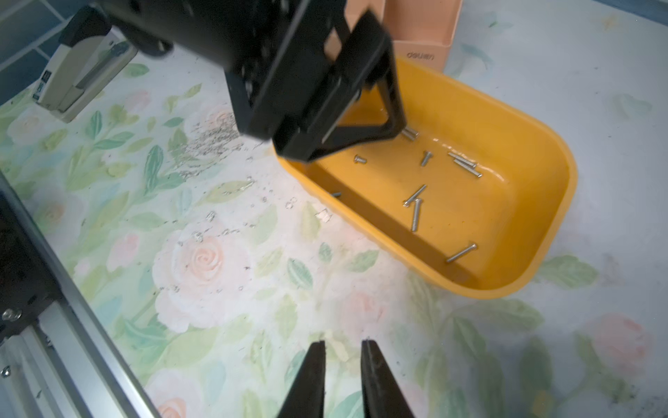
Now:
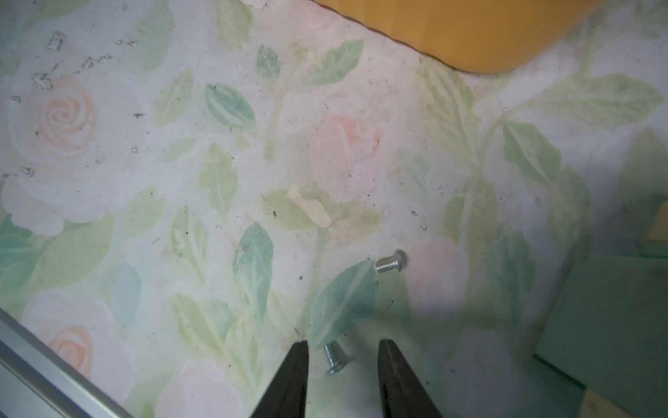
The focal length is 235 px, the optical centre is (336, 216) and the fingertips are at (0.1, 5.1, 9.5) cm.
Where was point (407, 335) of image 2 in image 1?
out of view
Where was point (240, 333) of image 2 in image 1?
out of view
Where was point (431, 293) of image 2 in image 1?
out of view
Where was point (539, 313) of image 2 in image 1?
out of view
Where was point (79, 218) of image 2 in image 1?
[198, 325]
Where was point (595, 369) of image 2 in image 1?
out of view
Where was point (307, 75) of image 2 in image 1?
[346, 264]
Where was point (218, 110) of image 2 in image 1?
[293, 274]
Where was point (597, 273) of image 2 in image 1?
out of view
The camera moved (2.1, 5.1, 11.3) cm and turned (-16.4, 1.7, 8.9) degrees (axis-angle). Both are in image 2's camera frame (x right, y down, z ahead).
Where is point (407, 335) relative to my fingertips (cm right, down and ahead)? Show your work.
Same point in image 1: out of view, so can't triangulate
Estimated depth ≈ 12.2 cm
Right of the camera ≈ 3.7 cm
Down from the camera ≈ 5.7 cm
From the fingertips = (right, down, depth) - fingertips = (3.7, 5.7, 12.2) - (0.1, 5.1, 9.5) = (3.6, 0.6, 2.7) cm
If I closed now, would that point be between the fingertips? no
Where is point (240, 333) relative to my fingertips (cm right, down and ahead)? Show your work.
Same point in image 1: out of view, so can't triangulate
Estimated depth ≈ 12.9 cm
Right of the camera ≈ -5.3 cm
Down from the camera ≈ 6.0 cm
From the fingertips = (right, down, depth) - fingertips = (-5.3, 6.0, 12.9) - (0.1, 5.1, 9.5) = (-5.4, 0.9, 3.4) cm
If I closed now, would that point be between the fingertips? no
